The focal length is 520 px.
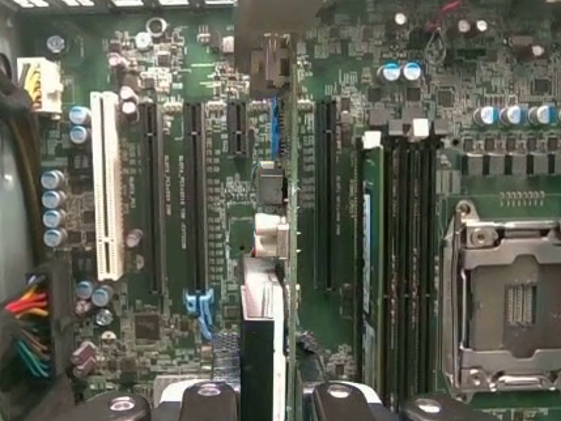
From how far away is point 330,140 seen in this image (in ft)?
0.775

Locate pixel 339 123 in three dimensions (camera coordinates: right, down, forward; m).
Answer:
(0.027, -0.041, 0.245)

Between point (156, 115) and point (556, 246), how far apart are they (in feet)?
0.653

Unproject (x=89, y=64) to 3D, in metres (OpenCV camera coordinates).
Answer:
(-0.090, -0.069, 0.233)

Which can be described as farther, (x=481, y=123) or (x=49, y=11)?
(x=481, y=123)

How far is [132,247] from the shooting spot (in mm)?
242

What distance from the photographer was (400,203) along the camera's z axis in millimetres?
249

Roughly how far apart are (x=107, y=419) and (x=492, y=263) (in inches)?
8.16

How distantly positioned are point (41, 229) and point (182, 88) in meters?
0.095

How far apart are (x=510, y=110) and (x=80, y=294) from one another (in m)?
0.217

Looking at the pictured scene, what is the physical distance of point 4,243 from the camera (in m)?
0.216

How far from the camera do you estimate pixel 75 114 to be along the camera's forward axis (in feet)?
0.752

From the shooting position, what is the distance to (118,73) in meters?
0.235

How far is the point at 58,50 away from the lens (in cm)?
23.1

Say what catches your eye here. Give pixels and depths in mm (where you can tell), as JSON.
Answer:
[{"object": "graphics card", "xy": [263, 322]}, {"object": "motherboard", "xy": [164, 68], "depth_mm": 237}]

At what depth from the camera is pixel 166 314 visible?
0.820 ft

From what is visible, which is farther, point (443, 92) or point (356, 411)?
point (443, 92)
